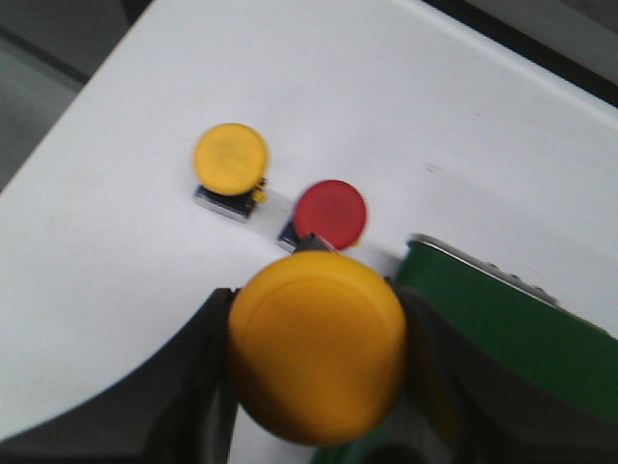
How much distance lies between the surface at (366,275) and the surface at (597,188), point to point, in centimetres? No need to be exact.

31 centimetres.

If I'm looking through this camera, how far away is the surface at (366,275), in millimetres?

106 millimetres.

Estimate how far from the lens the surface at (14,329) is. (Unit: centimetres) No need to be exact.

28 centimetres.

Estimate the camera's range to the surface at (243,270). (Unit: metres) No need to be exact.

0.30 metres.

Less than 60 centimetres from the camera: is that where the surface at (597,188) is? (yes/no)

Yes.

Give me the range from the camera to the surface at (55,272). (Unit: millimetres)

285 millimetres.

